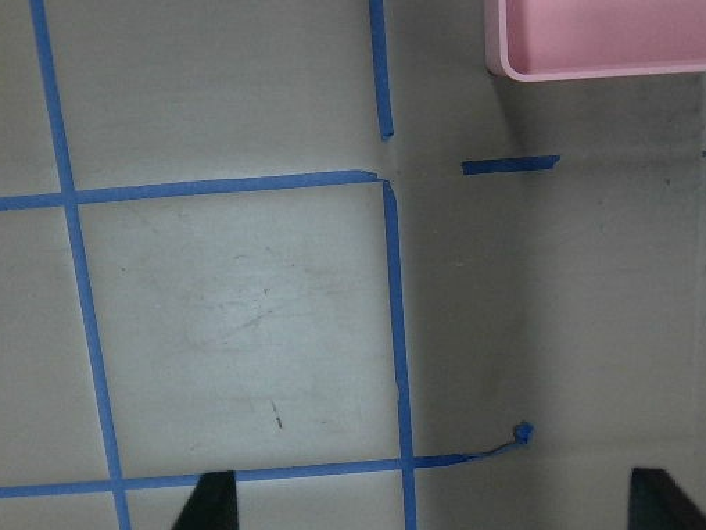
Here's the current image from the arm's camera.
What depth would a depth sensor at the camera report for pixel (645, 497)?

13.4 cm.

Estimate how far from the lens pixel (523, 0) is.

44.6 cm.

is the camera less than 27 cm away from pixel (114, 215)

Nope.

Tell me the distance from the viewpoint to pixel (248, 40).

46.2 cm.

